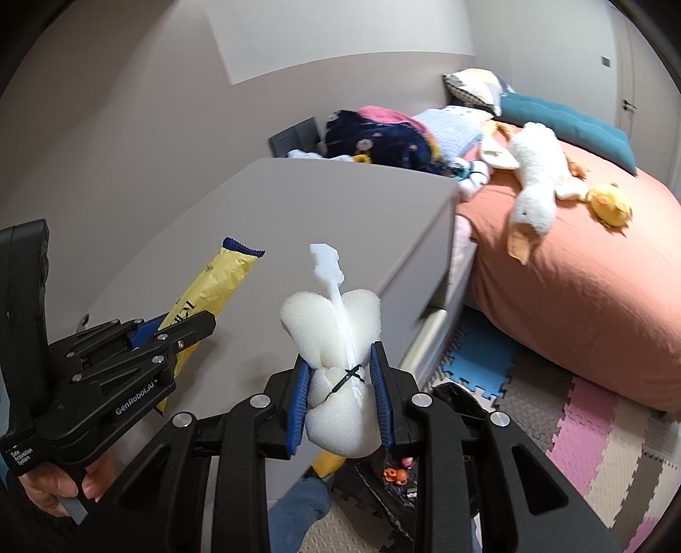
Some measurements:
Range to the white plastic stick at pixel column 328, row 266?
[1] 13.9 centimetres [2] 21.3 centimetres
[1] 13.9 centimetres
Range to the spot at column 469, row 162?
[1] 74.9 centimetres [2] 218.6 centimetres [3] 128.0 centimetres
[1] 74.9 centimetres
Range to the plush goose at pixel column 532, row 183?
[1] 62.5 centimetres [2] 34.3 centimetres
[1] 62.5 centimetres
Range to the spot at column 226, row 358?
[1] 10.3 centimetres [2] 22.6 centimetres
[2] 22.6 centimetres
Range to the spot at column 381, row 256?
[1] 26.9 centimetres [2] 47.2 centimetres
[1] 26.9 centimetres
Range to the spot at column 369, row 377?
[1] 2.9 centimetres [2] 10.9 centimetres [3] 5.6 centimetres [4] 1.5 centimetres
[2] 10.9 centimetres
